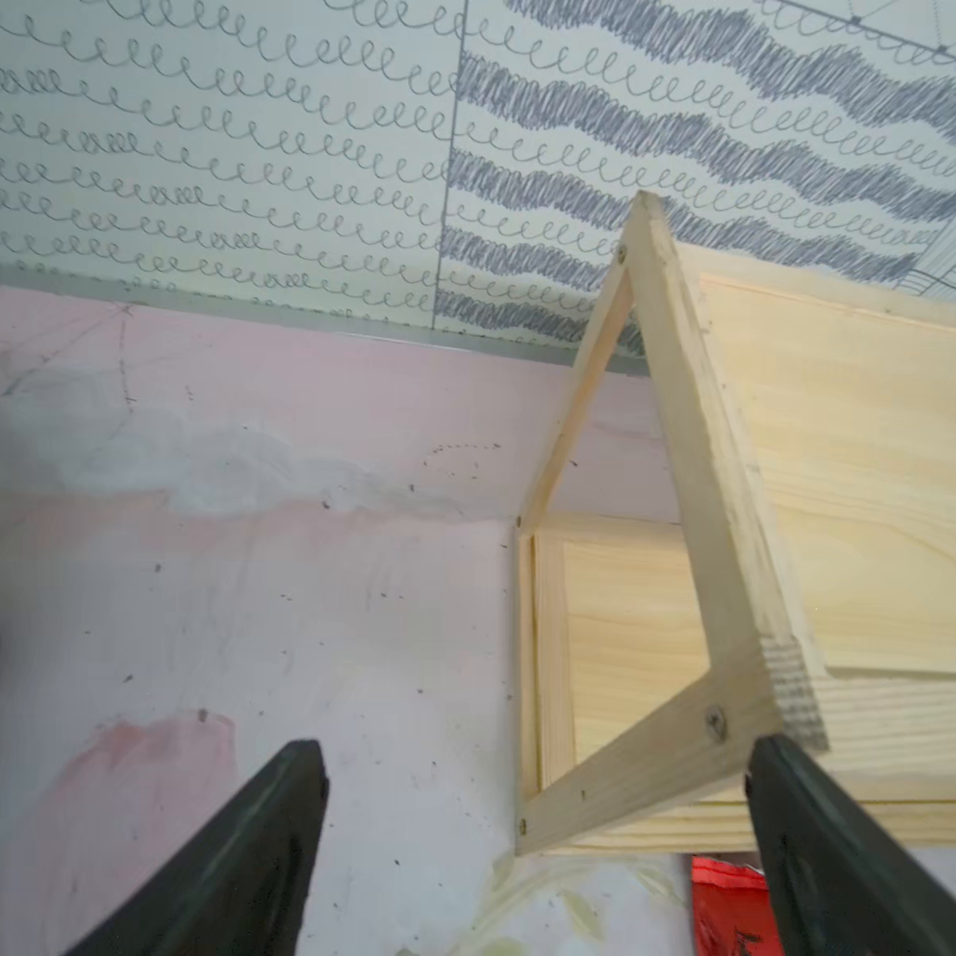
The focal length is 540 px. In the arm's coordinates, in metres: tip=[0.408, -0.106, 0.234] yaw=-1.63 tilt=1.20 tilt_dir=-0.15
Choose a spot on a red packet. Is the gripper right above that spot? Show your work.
Red packet: pixel (730, 898)
Spot straight below the gripper: (440, 893)
Error right in the image ≈ 0.140 m
Error up in the image ≈ -0.002 m
Image right, in the arm's axes = (cos(yaw), sin(yaw)) = (cos(-1.63), sin(-1.63)) = (-0.059, -0.998)
Image up, in the arm's axes = (-sin(yaw), cos(yaw)) = (0.998, -0.059)
Move = error right × image right + error up × image up = 0.140 × (-0.059, -0.998) + (-0.002) × (0.998, -0.059) = (-0.010, -0.140) m
Target = tip + move = (0.408, -0.106) + (-0.010, -0.140) = (0.398, -0.246) m
Distance to move = √((-0.010)² + (-0.140)²) = 0.140 m
Lined up (within 0.02 m)? 0.140 ≥ 0.02, so no
